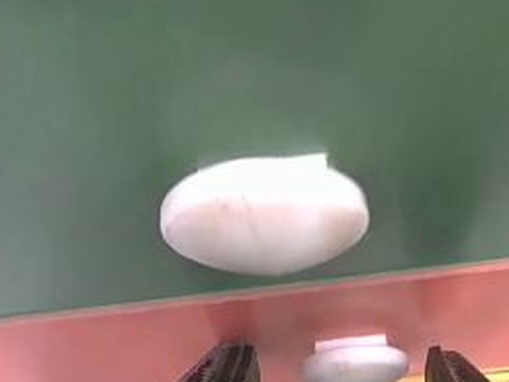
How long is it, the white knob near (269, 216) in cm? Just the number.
2.1
